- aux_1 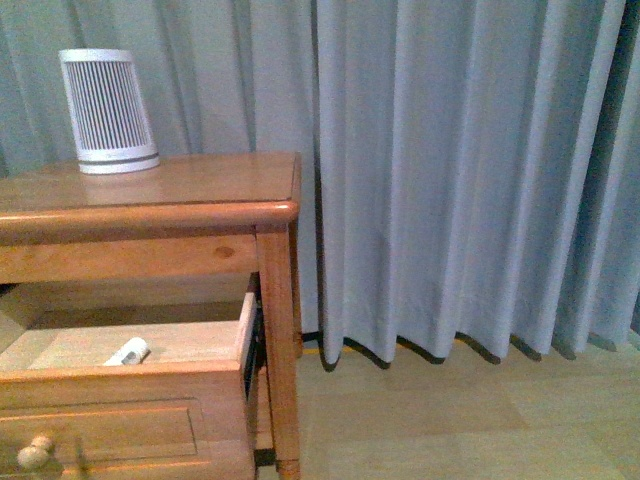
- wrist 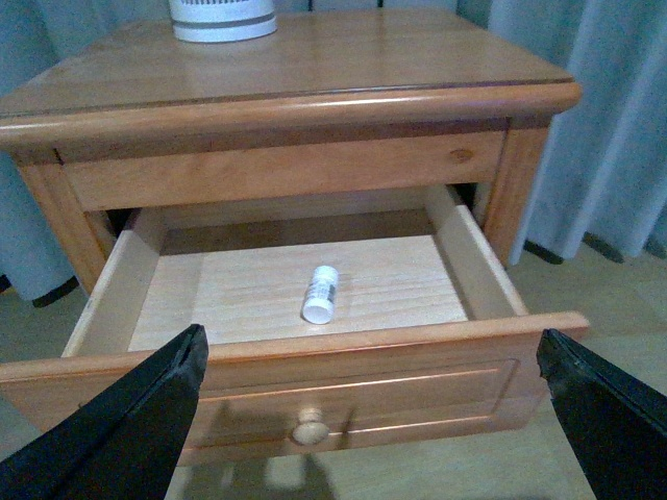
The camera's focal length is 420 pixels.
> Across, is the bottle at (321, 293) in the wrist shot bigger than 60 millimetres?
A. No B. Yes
A
